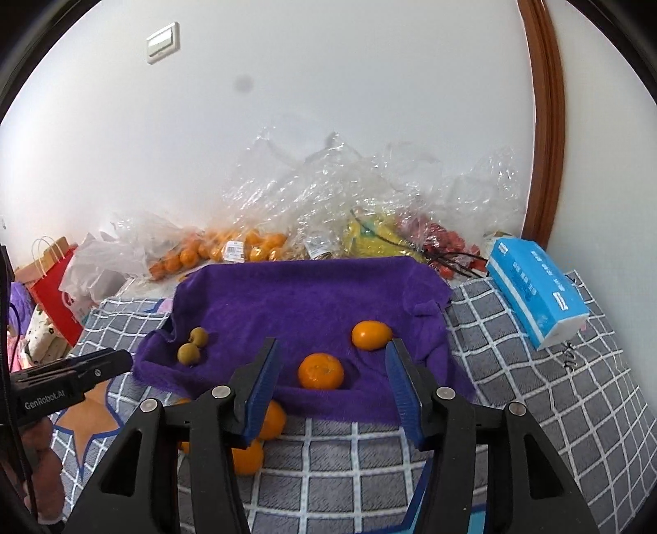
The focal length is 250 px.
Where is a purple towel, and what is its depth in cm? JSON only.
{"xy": [308, 304], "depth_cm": 33.4}
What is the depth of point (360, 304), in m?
0.324
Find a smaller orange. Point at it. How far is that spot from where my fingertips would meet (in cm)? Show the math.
Where the fingertips would meet: pixel (335, 349), depth ~ 12.9 cm
Smaller orange: pixel (320, 371), depth ~ 21.7 cm
Ahead = object depth - fingertip depth = 21.7 - 12.9 = 8.8 cm
Right of the fingertips ~ -1.2 cm
Down from the fingertips ~ 4.6 cm
Distance = sqrt(ahead**2 + right**2 + down**2) = sqrt(8.8**2 + (-1.2)**2 + 4.6**2) = 10.0 cm
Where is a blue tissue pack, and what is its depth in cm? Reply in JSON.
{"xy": [544, 299], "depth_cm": 20.9}
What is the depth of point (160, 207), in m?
0.488
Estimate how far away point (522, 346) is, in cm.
22.2
